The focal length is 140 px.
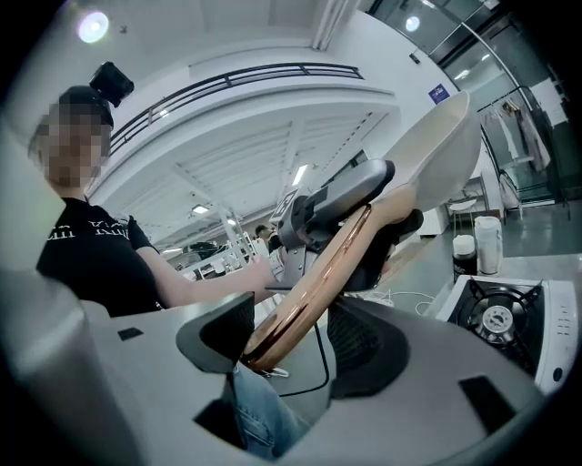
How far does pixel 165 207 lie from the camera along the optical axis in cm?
219.1

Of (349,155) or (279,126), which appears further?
(349,155)

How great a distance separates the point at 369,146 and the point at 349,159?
95.3 centimetres

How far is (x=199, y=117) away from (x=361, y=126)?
3.088 metres

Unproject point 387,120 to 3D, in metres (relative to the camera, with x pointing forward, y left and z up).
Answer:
(1.899, -1.817, 2.060)

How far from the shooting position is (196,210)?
8.233 feet

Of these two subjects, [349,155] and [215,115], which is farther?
[349,155]

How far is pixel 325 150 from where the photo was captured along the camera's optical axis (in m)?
3.252

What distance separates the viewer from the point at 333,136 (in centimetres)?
269.0

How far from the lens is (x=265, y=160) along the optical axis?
102.83 inches

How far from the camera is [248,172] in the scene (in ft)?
9.105

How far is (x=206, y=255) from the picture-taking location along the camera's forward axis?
4.518ft

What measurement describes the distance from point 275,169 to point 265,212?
2.853 m

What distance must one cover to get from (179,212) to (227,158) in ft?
6.502

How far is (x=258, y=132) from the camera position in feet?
5.690

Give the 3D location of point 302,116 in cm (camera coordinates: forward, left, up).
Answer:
(144.4, -12.5, 139.9)

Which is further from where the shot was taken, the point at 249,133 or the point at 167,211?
the point at 167,211
